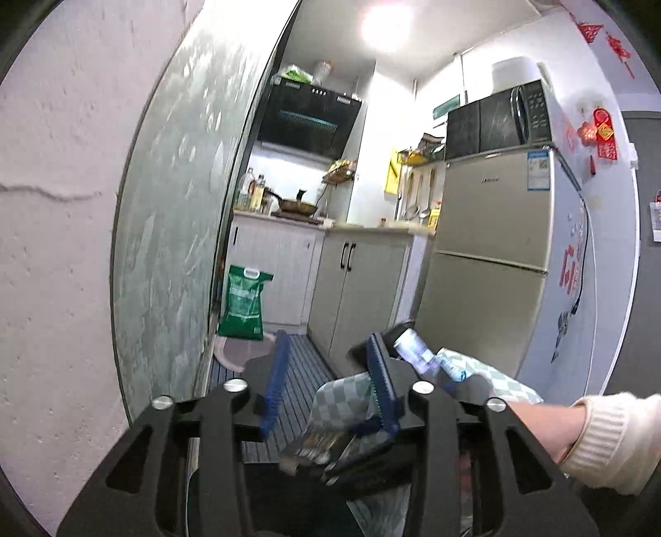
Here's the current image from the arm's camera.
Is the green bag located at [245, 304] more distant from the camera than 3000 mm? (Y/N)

N.

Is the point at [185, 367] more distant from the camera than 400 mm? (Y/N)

Y.

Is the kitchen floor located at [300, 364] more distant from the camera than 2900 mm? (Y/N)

N.

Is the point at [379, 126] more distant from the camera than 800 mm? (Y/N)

Y.

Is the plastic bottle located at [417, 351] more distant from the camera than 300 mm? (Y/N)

N.

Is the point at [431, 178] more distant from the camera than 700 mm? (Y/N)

Y.

